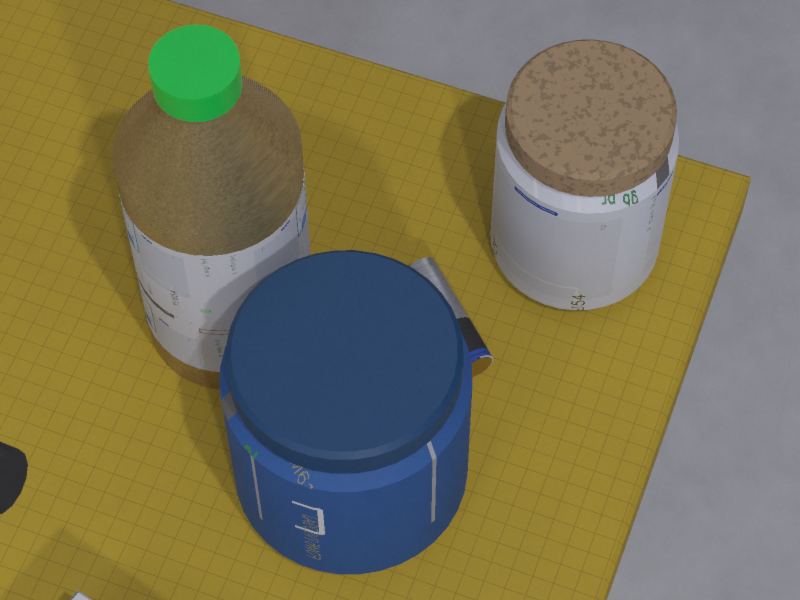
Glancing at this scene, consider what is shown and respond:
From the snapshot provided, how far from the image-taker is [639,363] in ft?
2.744

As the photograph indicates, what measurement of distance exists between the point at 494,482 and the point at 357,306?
0.370 feet

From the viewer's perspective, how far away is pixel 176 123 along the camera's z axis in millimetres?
710

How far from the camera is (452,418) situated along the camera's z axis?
733mm

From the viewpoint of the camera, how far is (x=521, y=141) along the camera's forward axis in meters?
0.772

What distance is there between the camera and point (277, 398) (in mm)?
719

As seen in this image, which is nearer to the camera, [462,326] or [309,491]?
[309,491]

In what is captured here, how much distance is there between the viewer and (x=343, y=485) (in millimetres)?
723

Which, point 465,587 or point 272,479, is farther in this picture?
point 465,587

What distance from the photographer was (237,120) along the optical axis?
0.714m

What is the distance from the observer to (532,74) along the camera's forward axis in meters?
0.785

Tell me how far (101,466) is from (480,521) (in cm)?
14.6

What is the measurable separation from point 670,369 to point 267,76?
8.42 inches

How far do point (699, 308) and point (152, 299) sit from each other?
218mm

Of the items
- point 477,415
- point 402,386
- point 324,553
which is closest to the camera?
point 402,386

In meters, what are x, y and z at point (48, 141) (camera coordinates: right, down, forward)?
(-0.146, -0.066, 0.889)

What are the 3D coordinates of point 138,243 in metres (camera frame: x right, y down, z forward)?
(-0.093, -0.020, 0.760)
